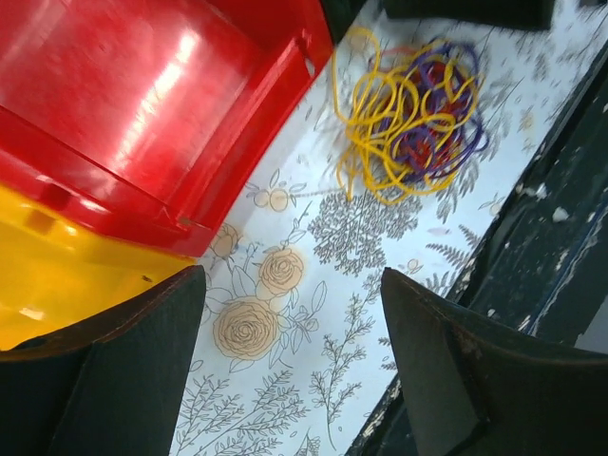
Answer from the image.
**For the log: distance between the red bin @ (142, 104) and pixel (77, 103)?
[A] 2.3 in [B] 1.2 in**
B

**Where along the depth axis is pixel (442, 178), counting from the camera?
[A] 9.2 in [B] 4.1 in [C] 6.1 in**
A

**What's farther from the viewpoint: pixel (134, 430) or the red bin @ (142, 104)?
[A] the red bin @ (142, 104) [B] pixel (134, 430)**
A

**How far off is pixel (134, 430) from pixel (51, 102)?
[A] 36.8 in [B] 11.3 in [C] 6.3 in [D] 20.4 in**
C

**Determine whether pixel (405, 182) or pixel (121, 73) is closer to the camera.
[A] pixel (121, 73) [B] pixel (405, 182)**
A

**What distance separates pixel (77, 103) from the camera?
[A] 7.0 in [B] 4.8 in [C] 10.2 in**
A

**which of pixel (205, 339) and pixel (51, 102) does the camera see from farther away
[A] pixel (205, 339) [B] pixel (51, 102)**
A

